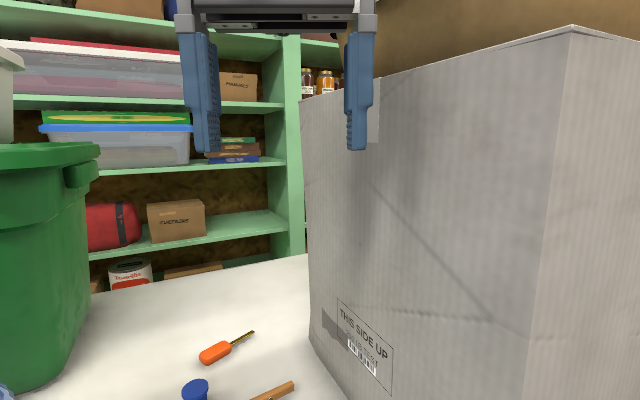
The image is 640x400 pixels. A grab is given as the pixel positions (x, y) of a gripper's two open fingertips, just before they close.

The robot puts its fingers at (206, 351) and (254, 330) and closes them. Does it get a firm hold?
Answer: No

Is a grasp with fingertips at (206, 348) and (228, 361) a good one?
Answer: Yes

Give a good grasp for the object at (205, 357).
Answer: [[195, 365], [248, 343]]

